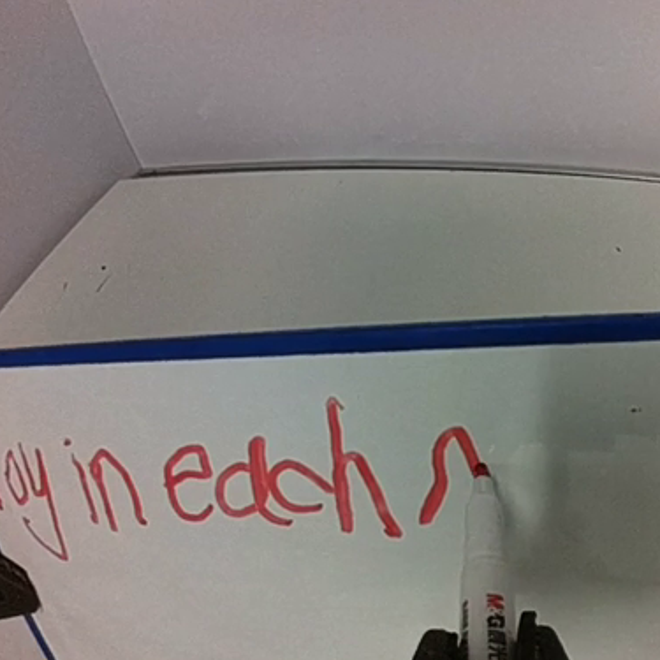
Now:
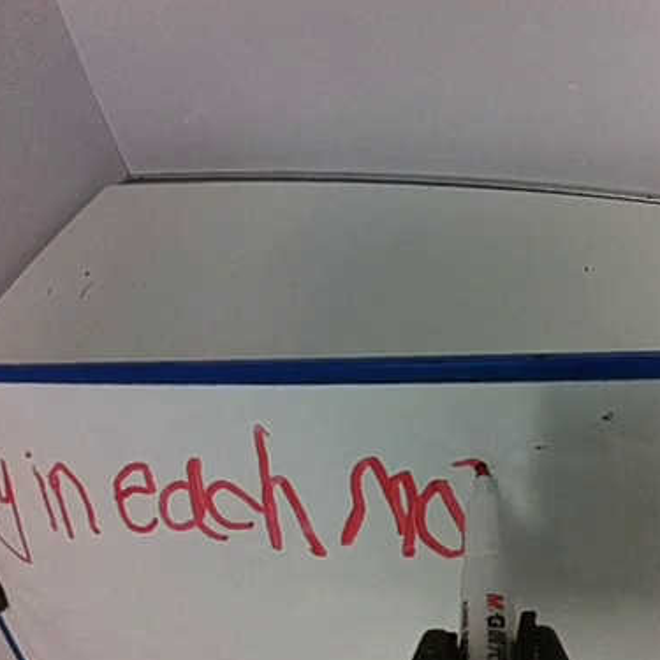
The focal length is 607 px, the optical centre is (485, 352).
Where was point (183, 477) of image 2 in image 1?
[244, 459]
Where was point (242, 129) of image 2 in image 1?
[256, 120]
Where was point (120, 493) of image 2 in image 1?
[171, 479]
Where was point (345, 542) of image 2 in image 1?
[424, 521]
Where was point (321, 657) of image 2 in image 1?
[390, 645]
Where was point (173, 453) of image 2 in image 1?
[233, 432]
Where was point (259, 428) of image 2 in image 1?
[333, 401]
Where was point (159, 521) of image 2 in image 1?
[214, 508]
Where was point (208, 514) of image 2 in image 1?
[271, 498]
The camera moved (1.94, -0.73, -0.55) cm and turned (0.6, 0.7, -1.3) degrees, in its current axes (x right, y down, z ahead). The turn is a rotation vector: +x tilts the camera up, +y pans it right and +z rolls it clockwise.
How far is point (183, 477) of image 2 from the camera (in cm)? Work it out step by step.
Match in image 1: (244, 459)
Lens distortion: too large to triangulate
Depth ≈ 15.8 cm
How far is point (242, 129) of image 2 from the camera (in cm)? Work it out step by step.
Match in image 1: (256, 120)
Lens distortion: too large to triangulate
Depth ≈ 63.6 cm
